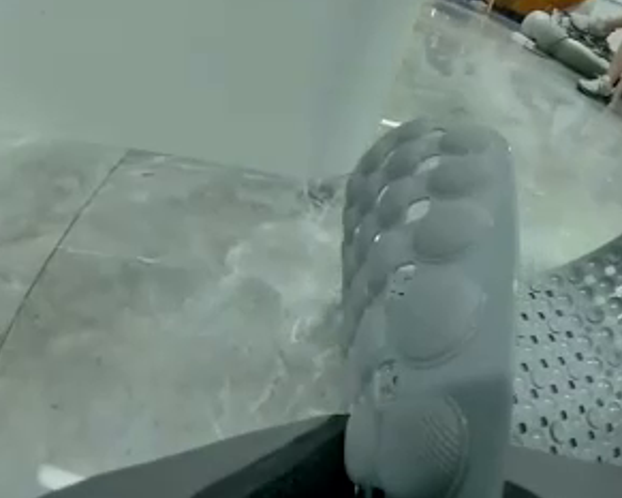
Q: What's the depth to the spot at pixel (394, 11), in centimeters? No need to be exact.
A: 26
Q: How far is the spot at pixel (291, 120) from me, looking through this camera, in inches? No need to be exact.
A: 13
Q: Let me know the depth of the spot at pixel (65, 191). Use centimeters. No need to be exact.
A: 33
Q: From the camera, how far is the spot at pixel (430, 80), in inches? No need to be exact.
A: 29
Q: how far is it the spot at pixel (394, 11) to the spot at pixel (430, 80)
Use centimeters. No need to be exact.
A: 57
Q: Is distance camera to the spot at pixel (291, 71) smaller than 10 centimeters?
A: no
